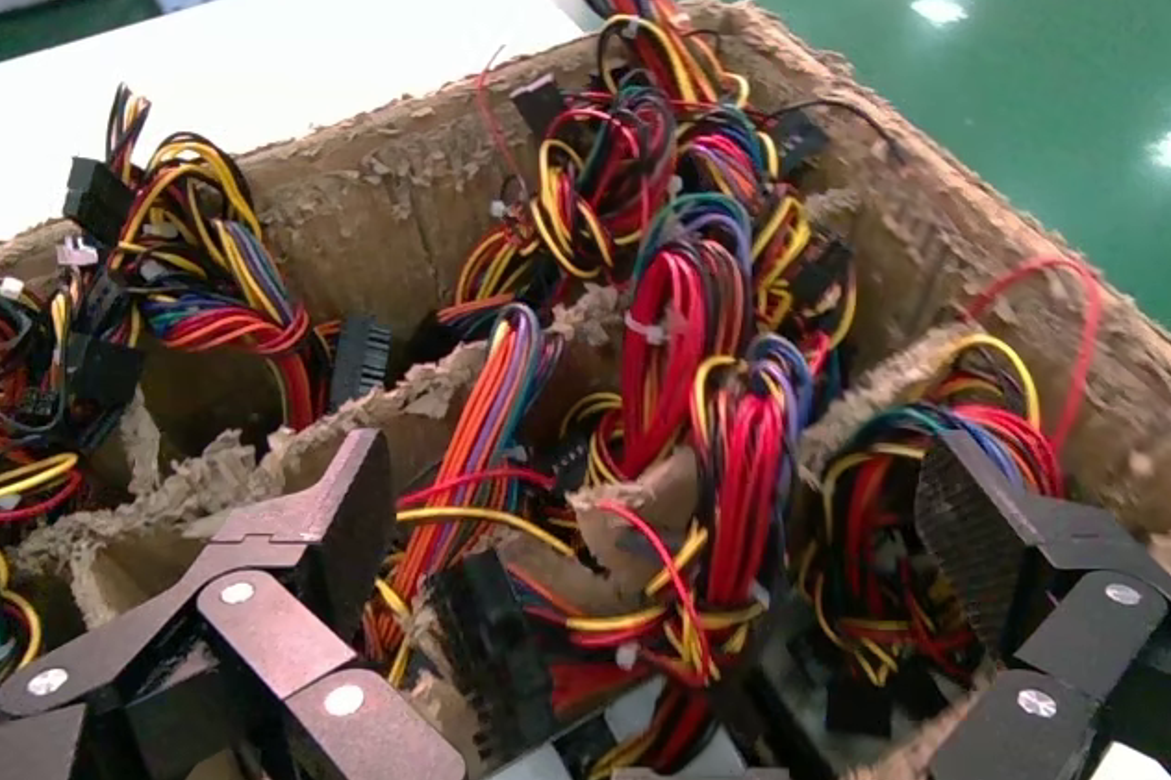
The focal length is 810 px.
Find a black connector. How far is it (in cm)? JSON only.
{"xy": [490, 643], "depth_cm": 21.0}
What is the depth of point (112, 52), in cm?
79.6
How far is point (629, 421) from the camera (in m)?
0.259
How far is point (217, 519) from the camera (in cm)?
23.3
